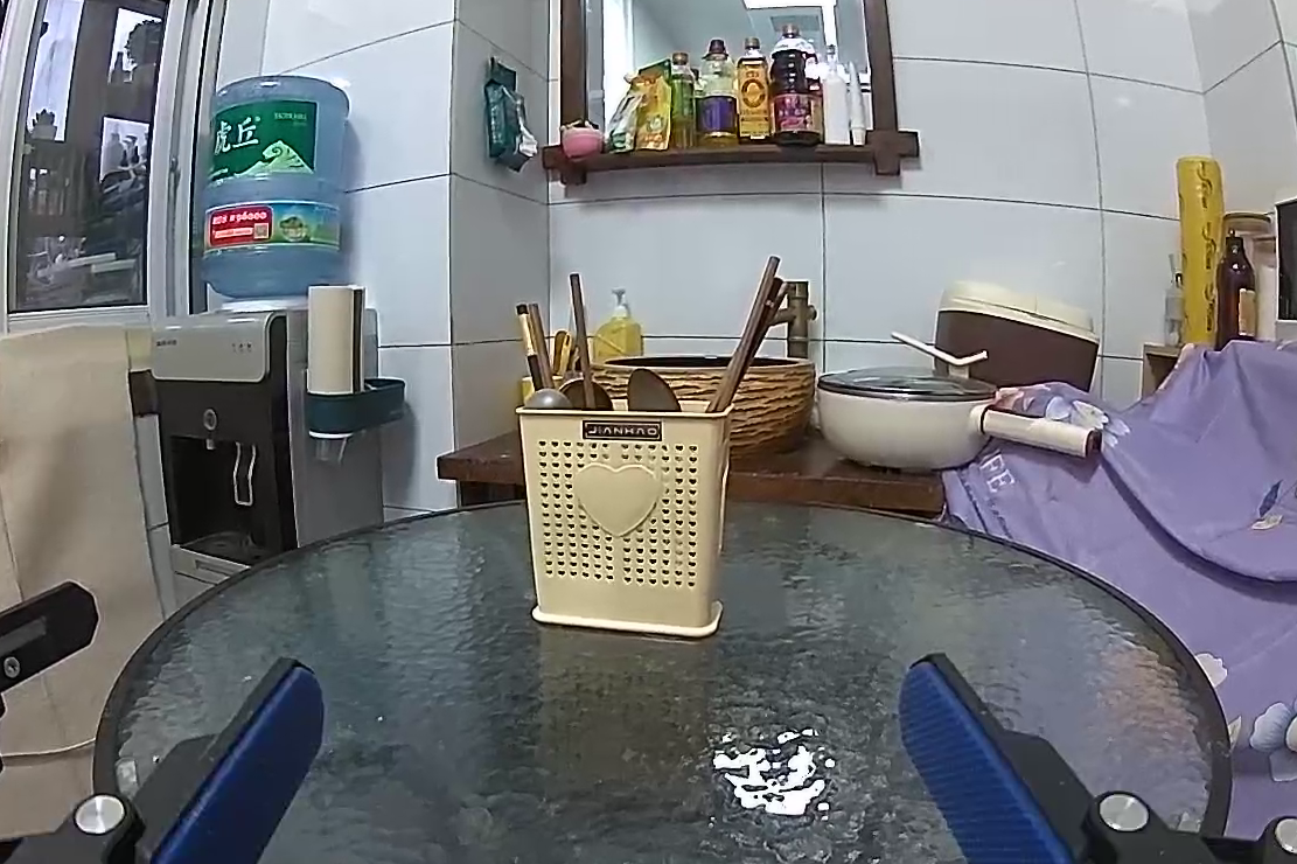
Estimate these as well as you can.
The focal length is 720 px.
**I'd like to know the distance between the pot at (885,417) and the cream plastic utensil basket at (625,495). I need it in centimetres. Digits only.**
60.6

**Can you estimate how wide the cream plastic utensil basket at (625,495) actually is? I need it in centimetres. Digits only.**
13.4

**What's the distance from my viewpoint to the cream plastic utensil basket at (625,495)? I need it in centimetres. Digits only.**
48.0

